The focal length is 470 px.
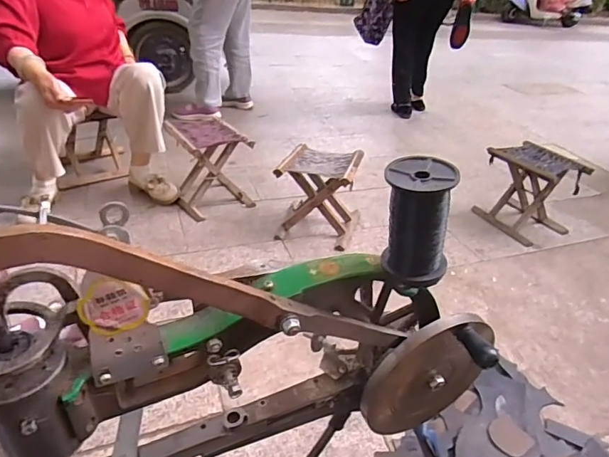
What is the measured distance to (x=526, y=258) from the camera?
1.485 meters

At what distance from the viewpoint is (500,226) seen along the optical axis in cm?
161.4

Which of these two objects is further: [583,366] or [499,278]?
[499,278]

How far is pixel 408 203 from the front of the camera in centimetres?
37.3

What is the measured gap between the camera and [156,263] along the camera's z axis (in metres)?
0.296

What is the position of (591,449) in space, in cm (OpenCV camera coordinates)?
(59.1, 45.5, 92.4)

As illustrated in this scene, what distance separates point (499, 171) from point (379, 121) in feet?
2.865

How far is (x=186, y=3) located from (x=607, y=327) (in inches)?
97.44

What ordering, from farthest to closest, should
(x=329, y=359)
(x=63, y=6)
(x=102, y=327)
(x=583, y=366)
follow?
(x=63, y=6)
(x=583, y=366)
(x=329, y=359)
(x=102, y=327)

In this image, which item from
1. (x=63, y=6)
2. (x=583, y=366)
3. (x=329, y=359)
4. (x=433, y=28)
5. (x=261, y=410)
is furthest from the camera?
(x=433, y=28)

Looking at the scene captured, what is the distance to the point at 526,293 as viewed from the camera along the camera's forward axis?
1340 millimetres

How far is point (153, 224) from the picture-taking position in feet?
5.295

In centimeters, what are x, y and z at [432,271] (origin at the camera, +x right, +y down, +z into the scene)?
(11.1, 3.7, 39.8)

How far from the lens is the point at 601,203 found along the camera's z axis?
170.8 cm

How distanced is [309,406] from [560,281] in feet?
3.913

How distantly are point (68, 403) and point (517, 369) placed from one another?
1.045m

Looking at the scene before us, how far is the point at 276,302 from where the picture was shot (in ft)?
1.181

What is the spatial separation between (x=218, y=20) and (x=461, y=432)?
202.9cm

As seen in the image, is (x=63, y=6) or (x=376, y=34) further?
(x=376, y=34)

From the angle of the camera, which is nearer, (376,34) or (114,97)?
(114,97)

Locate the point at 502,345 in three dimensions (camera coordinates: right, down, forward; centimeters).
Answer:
(49.8, 29.4, 114.4)

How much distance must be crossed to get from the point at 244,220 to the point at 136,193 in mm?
459

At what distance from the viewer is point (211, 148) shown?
1706 millimetres
